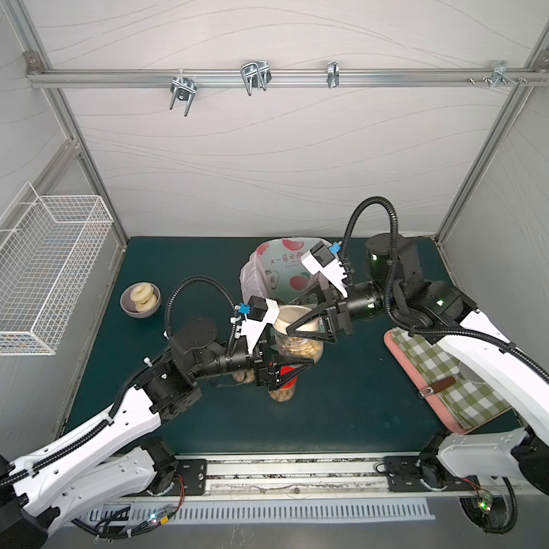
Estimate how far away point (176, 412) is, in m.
0.53
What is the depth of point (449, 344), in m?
0.47
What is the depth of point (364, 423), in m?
0.83
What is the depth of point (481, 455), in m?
0.55
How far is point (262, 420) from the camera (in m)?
0.82
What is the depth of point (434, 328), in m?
0.47
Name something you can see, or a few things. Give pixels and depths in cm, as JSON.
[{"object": "white vent strip", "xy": [346, 510], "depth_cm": 71.4}, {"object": "aluminium base rail", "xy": [253, 476], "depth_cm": 76.4}, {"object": "grey bowl with buns", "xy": [139, 299], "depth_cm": 98.3}]
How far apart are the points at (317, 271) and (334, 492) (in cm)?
53.3
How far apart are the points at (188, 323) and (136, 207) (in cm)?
78.0
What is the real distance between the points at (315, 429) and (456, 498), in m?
0.33
